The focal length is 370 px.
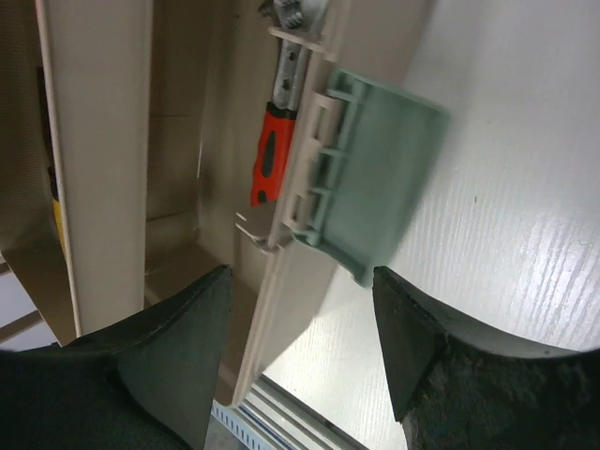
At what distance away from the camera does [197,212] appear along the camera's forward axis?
38.9 cm

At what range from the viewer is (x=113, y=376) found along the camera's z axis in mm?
60

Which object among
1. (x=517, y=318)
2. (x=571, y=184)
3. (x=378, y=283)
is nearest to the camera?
(x=378, y=283)

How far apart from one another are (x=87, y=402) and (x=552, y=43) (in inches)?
9.14

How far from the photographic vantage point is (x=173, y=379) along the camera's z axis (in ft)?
0.28

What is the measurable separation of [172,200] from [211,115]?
90 mm

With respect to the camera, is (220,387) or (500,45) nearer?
(500,45)

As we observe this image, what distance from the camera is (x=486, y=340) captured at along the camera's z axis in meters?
0.07

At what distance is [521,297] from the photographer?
8.79 inches

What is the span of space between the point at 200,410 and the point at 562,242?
0.20m

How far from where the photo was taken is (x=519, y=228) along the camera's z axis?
0.21m

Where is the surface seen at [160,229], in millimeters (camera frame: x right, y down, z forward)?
(-139, 0, 358)

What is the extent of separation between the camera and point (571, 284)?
0.670 feet

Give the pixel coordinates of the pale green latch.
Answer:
[375, 178]

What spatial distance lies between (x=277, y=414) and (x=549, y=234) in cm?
36.1

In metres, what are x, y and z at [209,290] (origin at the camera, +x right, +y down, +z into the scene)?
(-0.030, 0.019, 0.117)

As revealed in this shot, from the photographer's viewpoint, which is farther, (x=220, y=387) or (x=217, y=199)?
(x=217, y=199)

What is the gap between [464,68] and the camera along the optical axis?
20.7cm
